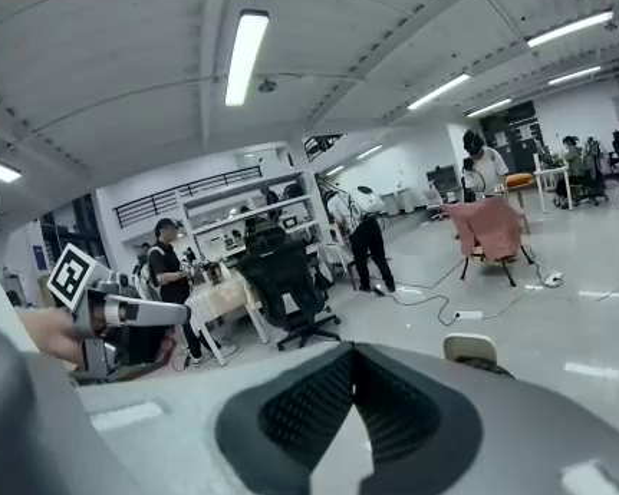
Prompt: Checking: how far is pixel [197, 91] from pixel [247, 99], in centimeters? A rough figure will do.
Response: approx. 76 cm

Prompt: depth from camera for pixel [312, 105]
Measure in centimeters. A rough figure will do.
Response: approx. 341 cm

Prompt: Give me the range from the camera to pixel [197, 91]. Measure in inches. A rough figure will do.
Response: approx. 86 in

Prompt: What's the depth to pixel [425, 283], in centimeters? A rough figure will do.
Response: approx. 226 cm

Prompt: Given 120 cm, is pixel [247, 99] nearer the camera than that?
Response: nope

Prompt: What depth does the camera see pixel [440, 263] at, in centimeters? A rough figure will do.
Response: approx. 260 cm

